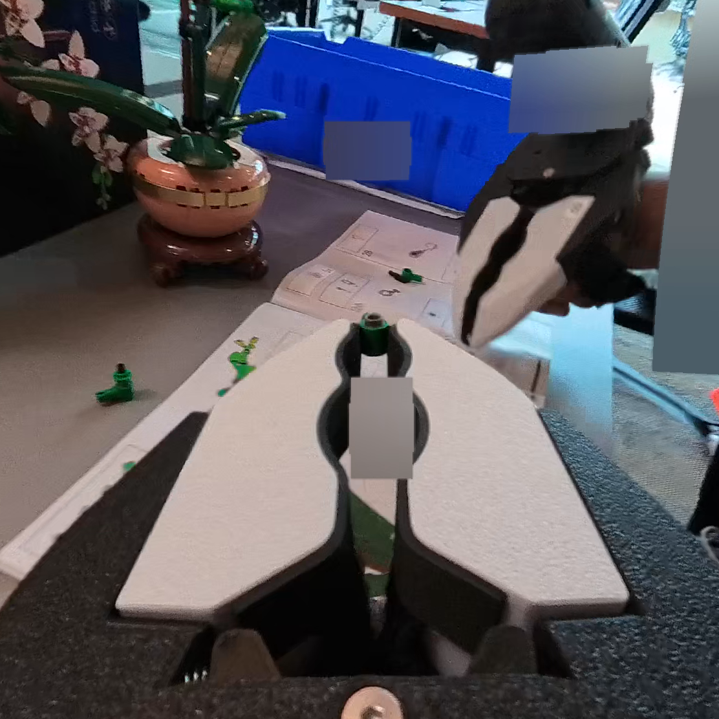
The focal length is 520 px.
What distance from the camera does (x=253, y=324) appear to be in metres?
0.31

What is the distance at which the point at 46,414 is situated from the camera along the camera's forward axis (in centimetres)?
23.2

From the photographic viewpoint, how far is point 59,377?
9.91 inches

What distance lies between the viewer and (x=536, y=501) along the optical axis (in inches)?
2.99

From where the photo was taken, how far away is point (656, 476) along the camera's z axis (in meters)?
1.25

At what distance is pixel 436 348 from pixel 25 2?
317 mm

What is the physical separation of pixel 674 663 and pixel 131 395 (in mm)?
236

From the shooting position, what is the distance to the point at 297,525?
2.91 inches

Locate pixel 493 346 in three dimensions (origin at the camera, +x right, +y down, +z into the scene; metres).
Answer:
(0.087, -0.008, 0.328)

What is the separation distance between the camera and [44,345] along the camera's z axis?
267mm

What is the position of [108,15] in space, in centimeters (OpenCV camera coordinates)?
(-15.4, -21.3, 33.1)

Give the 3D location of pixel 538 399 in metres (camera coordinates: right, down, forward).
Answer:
(0.103, 0.023, 0.292)

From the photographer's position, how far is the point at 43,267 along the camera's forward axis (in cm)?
32.4

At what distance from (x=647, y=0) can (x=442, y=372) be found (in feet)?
8.06

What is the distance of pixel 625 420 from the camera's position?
1421mm
